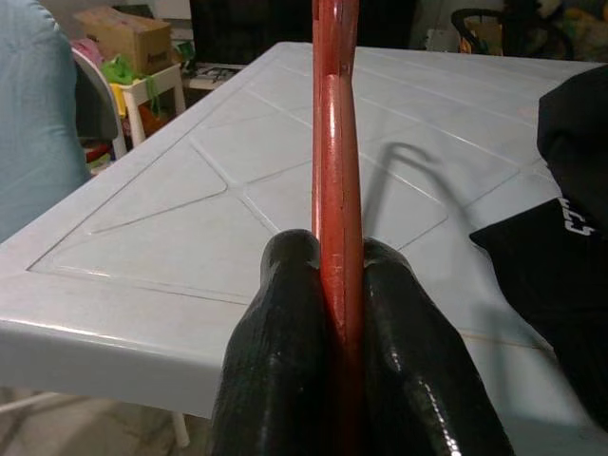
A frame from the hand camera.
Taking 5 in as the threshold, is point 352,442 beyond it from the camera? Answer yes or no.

no

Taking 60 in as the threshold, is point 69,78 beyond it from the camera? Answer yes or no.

no

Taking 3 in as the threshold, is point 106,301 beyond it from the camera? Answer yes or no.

yes

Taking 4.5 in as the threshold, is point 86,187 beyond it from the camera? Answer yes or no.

yes

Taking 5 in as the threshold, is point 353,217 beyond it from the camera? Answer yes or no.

no

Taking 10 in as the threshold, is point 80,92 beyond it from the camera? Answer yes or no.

yes

